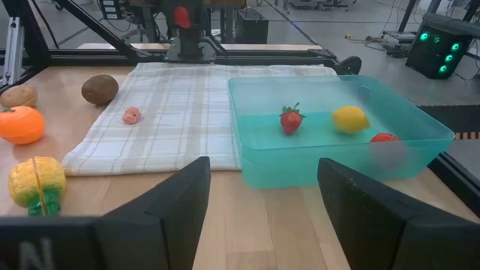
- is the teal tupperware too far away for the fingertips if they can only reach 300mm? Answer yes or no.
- No
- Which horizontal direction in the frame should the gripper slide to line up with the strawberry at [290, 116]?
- Right
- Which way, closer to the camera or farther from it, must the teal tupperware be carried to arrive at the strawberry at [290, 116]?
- Farther
